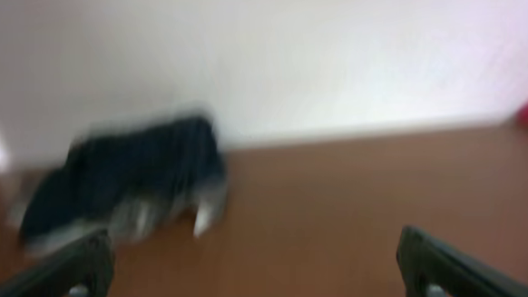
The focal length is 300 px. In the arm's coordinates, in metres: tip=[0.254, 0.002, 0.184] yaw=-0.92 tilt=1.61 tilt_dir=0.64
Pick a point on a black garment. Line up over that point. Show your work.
Black garment: at (162, 160)
Going straight down, the gripper lands: below the image
Offset right in the image: about -0.155 m
Offset up in the image: about 0.328 m
Image right, in the arm's axes = (cos(yaw), sin(yaw)) = (cos(-0.92), sin(-0.92)) = (0.606, -0.796)
Image up, in the arm's axes = (-sin(yaw), cos(yaw)) = (0.796, 0.606)
Move = offset right * image right + offset up * image up = -0.155 * (0.606, -0.796) + 0.328 * (0.796, 0.606) = (0.167, 0.322) m
Target = tip + move = (0.254, 0.002) + (0.167, 0.322) = (0.421, 0.324) m
Length of the move = sqrt(0.167^2 + 0.322^2) = 0.363 m
Lined up to begin with (within 0.02 m)? 0.363 >= 0.02, so no
